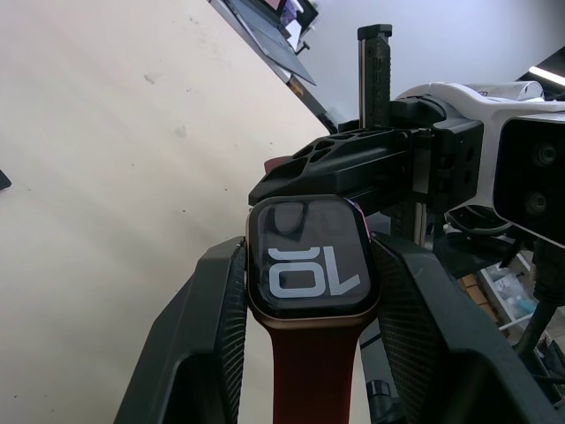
Out of the point at [420, 131] and the point at [106, 217], the one further from the camera is the point at [106, 217].
Of the point at [215, 268] and the point at [496, 177], the one nearer the lens is the point at [215, 268].
In the real scene, the point at [106, 217] and the point at [496, 177] are separated by seven inches, point to point.
In this image, the depth of the point at [48, 171] is roughly seven inches.
